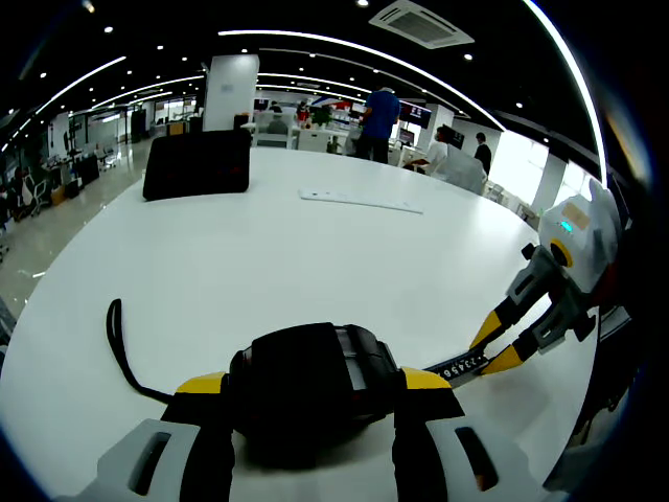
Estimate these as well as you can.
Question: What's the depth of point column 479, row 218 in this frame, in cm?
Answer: From the viewpoint of this photo, point column 479, row 218 is 62.5 centimeters away.

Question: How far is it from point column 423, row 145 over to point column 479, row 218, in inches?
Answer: The estimated distance from point column 479, row 218 to point column 423, row 145 is 242.5 inches.

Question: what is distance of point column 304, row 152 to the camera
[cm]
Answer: Point column 304, row 152 has a depth from the camera of 83.6 centimeters.

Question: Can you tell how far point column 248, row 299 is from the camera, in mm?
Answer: Looking through the camera, point column 248, row 299 is about 201 millimeters away.

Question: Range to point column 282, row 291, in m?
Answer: Relative to the camera, point column 282, row 291 sits at a depth of 0.218 meters.

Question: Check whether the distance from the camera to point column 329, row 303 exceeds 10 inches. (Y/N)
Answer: N

